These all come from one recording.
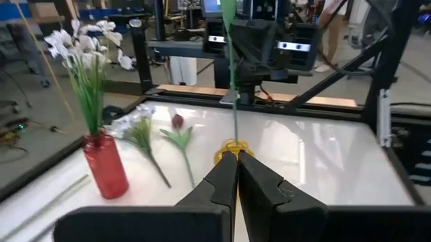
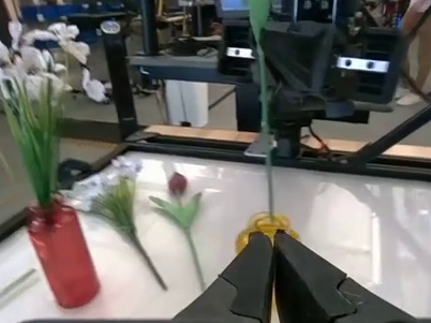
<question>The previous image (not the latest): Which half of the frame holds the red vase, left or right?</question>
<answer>Left</answer>
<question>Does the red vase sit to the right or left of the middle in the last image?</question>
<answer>Left</answer>
